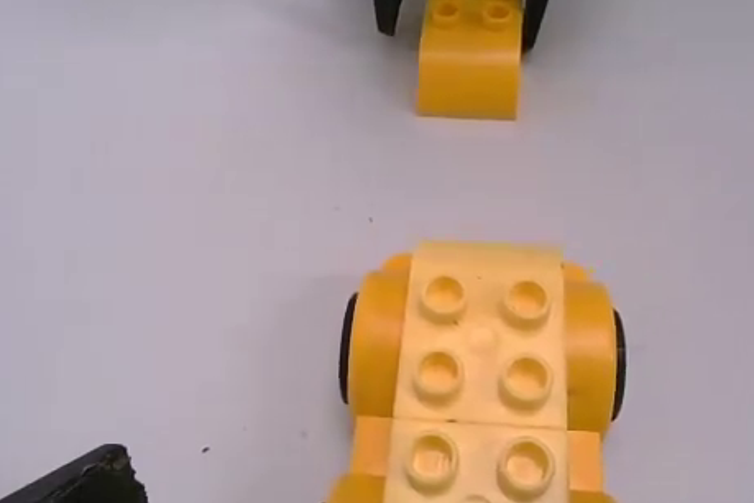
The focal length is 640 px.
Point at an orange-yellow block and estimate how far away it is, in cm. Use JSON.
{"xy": [473, 15], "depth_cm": 20.4}
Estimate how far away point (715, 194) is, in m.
0.192
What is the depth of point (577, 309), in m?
0.131
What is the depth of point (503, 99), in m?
0.203
